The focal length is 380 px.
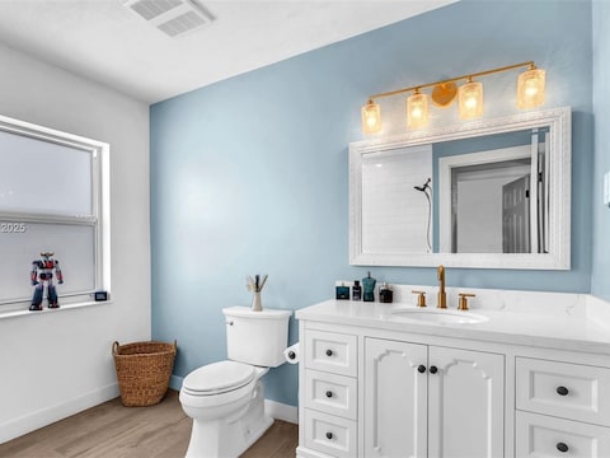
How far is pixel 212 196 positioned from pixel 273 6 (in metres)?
1.37

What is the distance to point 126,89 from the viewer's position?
286cm

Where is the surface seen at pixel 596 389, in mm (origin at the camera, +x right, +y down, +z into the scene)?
(983, 547, 1389)

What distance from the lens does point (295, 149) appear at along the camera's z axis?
252cm

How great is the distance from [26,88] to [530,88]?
2857 millimetres

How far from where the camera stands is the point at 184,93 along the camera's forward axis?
2.98 meters

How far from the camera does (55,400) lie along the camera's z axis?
241cm

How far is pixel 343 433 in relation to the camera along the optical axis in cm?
185

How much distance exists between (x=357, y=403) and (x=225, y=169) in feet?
5.96

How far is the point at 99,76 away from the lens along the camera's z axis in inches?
104

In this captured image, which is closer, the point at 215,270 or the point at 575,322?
the point at 575,322

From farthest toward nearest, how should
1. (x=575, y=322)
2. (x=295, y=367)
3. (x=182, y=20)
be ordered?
1. (x=295, y=367)
2. (x=182, y=20)
3. (x=575, y=322)

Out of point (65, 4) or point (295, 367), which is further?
point (295, 367)

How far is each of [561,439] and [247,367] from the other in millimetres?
1486

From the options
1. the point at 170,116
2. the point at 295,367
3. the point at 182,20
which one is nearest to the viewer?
the point at 182,20

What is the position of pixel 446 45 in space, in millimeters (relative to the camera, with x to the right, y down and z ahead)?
(744, -979, 2100)

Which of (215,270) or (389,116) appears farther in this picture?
(215,270)

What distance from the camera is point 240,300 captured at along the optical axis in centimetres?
273

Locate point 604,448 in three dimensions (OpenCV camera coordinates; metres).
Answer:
(1.00, 0.74, 1.38)

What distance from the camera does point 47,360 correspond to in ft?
7.76

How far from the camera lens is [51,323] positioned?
94.5 inches

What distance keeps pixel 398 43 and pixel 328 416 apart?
6.70 ft

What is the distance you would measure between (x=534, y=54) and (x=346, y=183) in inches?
43.0
